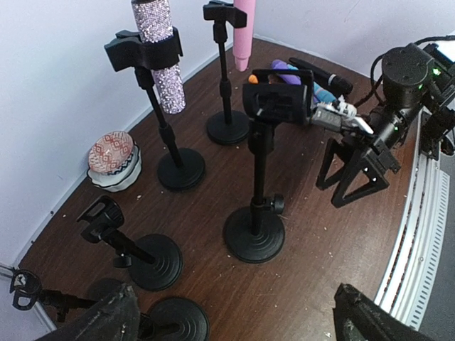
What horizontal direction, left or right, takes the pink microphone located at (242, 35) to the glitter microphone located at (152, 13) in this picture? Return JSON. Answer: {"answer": "left"}
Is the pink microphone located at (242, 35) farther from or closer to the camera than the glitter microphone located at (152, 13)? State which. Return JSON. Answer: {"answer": "farther"}
